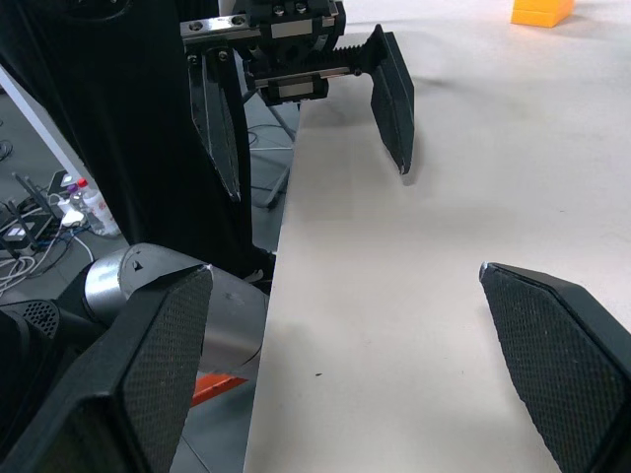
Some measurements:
From the lens, the spot at [490, 102] is about 21 cm away.
The distance separating the spot at [29, 323] and the spot at [305, 435] is roughly 26 cm.
Looking through the camera, the spot at [379, 263] is about 15 cm away.
The picture puts the spot at [29, 323] at a depth of 28 cm.
The direct distance between the spot at [366, 272] and the spot at [592, 443] works out to 9 cm.
